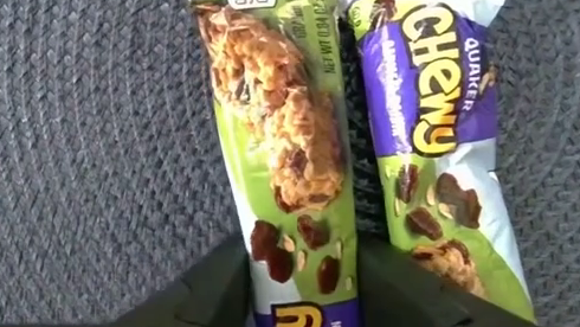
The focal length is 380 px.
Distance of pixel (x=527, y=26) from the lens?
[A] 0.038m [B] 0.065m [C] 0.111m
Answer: C
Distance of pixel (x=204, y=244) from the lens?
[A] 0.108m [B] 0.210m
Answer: A
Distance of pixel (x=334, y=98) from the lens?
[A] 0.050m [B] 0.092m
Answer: B
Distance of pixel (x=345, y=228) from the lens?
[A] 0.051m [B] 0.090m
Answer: B
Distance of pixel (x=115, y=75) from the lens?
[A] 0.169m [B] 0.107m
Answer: B
